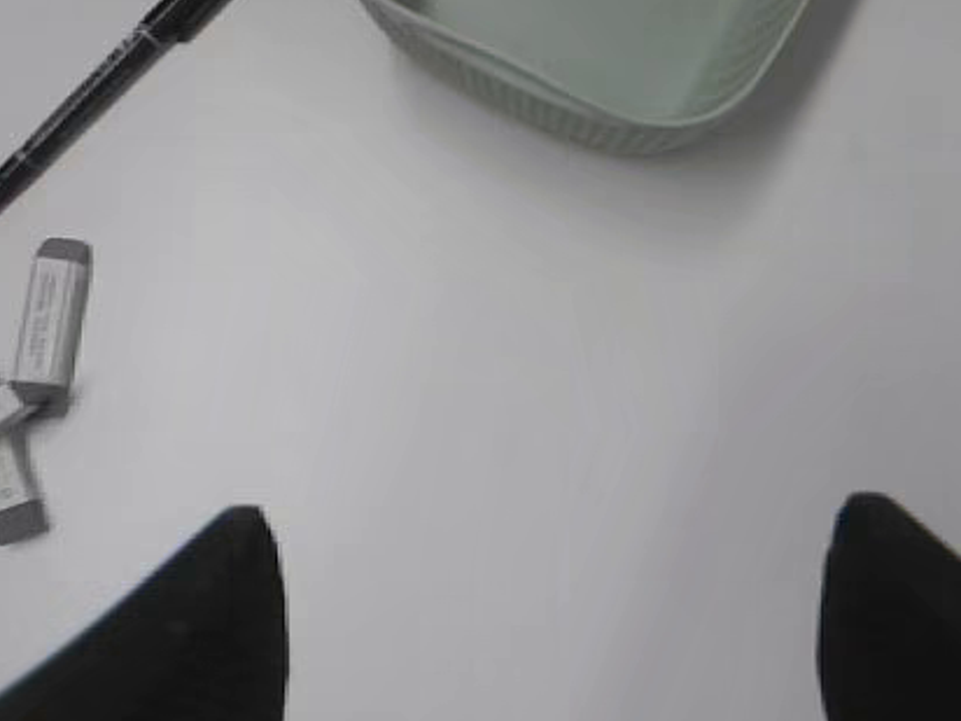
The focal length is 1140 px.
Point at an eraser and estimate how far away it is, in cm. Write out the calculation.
Location: (64, 260)
Endpoints: (38, 402), (67, 239)
Apparent size = sqrt((67 - 38)**2 + (402 - 239)**2) = 166 px
Physical size ~ 6.1 cm
Distance = focal length * physical size / apparent size = 1140 * 6.1 / 166 = 41.9 cm
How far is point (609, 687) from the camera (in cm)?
42.0
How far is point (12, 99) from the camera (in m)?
0.416
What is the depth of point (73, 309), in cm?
40.6
